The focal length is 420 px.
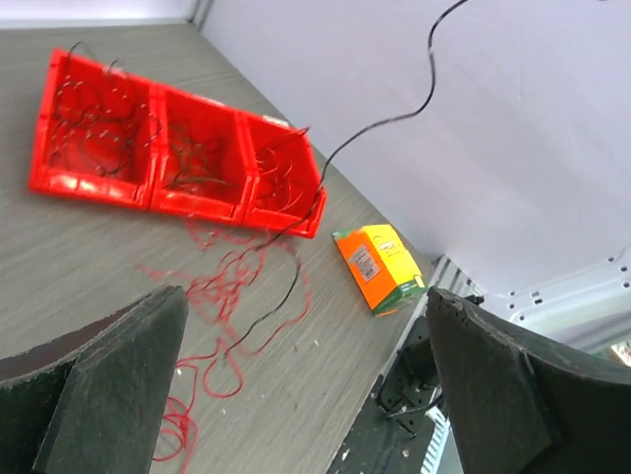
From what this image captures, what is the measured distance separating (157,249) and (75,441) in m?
0.442

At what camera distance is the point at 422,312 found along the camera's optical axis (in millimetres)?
710

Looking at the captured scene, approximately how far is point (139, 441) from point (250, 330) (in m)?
0.399

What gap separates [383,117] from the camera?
795mm

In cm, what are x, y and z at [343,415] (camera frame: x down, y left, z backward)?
(21.7, -3.4, -50.2)

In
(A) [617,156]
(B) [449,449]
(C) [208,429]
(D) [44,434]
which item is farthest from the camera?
(A) [617,156]

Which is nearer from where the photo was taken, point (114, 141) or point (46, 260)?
point (46, 260)

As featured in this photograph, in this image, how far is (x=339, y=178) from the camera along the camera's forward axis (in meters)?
0.818

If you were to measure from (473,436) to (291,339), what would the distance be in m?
0.434

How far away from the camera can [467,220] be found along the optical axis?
802mm

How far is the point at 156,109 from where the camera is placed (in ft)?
1.712

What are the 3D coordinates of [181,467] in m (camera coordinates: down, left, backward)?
(0.211, 0.123, -0.374)

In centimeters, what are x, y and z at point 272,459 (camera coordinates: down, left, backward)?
(23.0, 4.4, -42.4)

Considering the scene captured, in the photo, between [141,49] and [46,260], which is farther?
[141,49]

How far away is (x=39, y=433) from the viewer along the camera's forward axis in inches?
2.67

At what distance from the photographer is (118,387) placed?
95 mm

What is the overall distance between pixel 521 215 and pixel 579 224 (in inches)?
3.63

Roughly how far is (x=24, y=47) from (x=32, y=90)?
0.089 metres

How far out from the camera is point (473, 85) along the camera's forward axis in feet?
2.298

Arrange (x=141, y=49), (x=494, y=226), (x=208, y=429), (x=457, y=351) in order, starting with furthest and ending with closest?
(x=494, y=226), (x=141, y=49), (x=208, y=429), (x=457, y=351)

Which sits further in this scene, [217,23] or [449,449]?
[217,23]

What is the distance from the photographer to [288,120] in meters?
0.855

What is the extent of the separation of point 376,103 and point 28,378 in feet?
2.598
